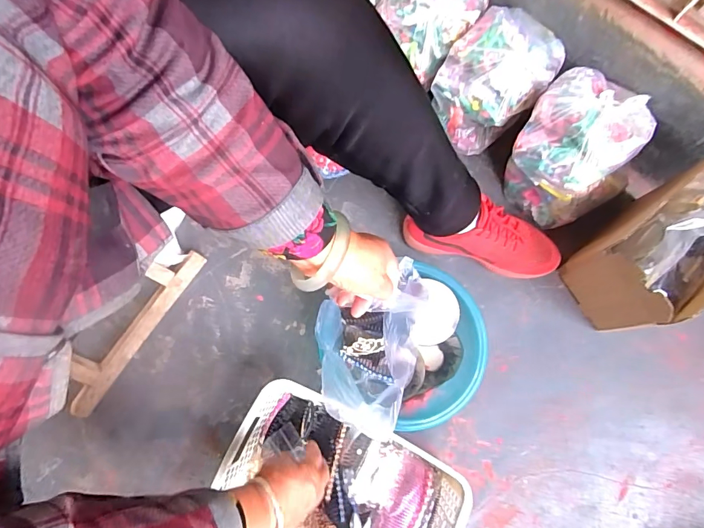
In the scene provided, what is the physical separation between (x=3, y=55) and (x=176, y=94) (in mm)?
100

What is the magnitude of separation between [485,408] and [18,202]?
0.620 m

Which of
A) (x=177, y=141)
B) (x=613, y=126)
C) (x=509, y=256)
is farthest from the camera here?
(x=509, y=256)

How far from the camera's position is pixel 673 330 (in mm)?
649

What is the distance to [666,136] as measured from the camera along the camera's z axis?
0.611m

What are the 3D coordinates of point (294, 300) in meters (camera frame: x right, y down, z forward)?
(-0.091, 0.058, 0.673)

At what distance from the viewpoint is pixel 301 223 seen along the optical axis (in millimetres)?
324

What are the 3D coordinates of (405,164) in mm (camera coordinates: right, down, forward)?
(57, -106, 452)

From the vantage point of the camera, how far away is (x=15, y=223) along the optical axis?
181 mm

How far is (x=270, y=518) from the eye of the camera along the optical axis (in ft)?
1.405

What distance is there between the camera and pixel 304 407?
630 mm

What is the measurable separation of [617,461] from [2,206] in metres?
0.771

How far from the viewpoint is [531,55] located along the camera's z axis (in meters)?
0.577

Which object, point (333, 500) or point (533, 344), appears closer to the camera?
point (333, 500)

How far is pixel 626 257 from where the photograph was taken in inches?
20.04

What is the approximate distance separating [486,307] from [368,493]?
321 mm

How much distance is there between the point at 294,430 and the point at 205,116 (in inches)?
18.84

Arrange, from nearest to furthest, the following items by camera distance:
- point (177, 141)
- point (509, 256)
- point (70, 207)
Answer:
point (70, 207) → point (177, 141) → point (509, 256)

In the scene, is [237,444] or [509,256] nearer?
[237,444]

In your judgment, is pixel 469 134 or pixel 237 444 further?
pixel 469 134

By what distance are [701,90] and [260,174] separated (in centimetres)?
57.5

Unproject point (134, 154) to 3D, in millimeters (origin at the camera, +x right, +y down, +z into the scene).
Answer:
(-139, -70, 272)

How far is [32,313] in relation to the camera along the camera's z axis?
199 mm
